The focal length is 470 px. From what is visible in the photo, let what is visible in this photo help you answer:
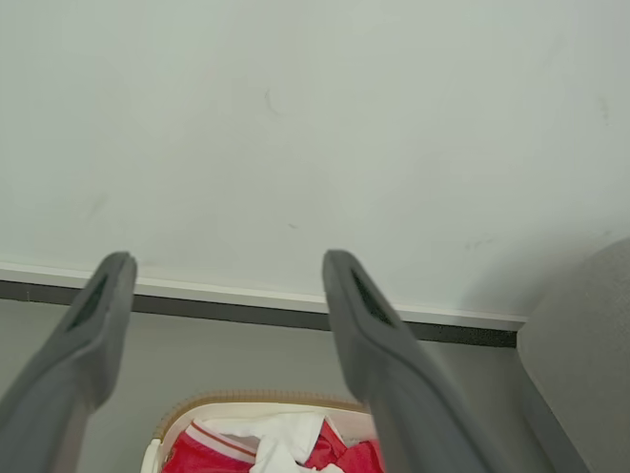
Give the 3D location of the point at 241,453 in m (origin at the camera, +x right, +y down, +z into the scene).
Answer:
(-0.075, 0.223, 0.475)

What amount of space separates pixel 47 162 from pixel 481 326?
745mm

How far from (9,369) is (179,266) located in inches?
10.95

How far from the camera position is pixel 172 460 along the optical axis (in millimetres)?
447

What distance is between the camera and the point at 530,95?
0.64 meters

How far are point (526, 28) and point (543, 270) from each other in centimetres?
40.0

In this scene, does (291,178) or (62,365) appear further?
(291,178)

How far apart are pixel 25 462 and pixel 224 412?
1.498 ft

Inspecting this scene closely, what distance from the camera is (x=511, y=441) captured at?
738 mm

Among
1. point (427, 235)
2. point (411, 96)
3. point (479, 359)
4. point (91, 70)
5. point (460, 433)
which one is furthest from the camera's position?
point (479, 359)

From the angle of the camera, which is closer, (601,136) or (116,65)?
(116,65)

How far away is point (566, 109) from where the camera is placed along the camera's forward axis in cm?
66.3

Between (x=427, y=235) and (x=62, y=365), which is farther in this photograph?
(x=427, y=235)

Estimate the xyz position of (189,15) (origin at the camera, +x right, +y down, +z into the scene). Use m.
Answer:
(-0.137, -0.246, 0.497)

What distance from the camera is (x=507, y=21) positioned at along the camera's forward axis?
1.901 ft

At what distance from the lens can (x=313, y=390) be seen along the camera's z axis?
709 mm

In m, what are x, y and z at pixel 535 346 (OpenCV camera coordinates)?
(0.298, 0.152, 0.714)

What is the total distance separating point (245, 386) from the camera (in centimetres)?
67.6

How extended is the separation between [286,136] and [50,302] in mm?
452

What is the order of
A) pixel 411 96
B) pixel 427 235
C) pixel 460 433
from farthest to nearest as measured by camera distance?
pixel 427 235, pixel 411 96, pixel 460 433

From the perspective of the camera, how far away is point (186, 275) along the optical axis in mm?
703

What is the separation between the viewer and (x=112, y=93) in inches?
20.68

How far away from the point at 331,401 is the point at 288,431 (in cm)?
6.0
